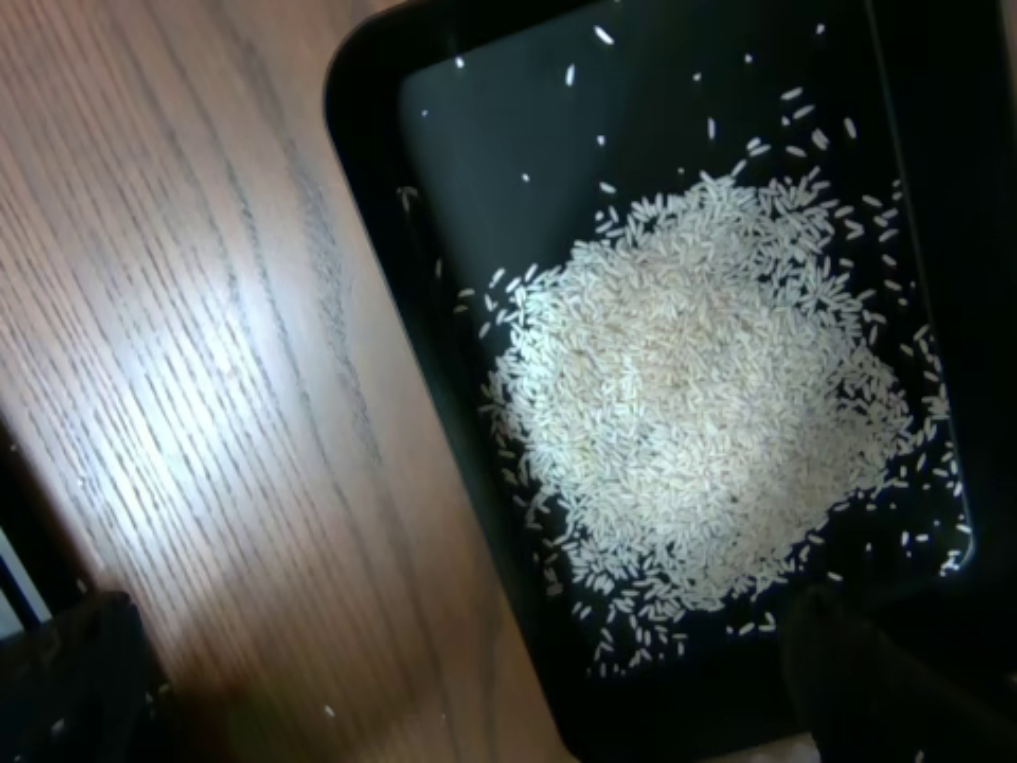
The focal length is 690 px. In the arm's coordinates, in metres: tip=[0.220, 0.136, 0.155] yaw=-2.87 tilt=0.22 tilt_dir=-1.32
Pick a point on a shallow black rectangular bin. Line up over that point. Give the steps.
Shallow black rectangular bin: at (903, 62)
Where the gripper would land: (453, 370)
Error right in the picture ≈ 0.144 m
Error up in the picture ≈ 0.105 m
Picture right, in the arm's axes = (cos(yaw), sin(yaw)) = (cos(-2.87), sin(-2.87)) = (-0.963, -0.268)
Picture up, in the arm's axes = (-sin(yaw), cos(yaw)) = (0.268, -0.963)
Move = error right × picture right + error up × picture up = 0.144 × (-0.963, -0.268) + 0.105 × (0.268, -0.963) = (-0.111, -0.140) m
Target = tip + move = (0.220, 0.136) + (-0.111, -0.140) = (0.109, -0.004) m
Length of the move = √((-0.111)² + (-0.140)²) = 0.179 m
Lined up before moving (within 0.02 m)? 0.179 ≥ 0.02, so no
